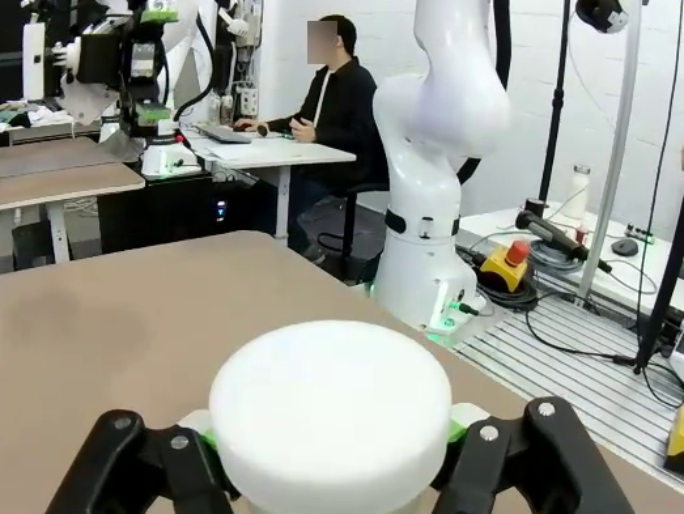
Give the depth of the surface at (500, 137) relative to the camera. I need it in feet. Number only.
1.9
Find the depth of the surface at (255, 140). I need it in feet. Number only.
7.0
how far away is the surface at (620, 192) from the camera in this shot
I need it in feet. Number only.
7.1
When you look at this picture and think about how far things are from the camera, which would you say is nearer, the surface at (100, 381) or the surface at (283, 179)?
surface at (100, 381)
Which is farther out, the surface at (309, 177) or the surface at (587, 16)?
surface at (309, 177)
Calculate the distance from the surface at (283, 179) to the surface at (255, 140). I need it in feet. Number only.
1.3
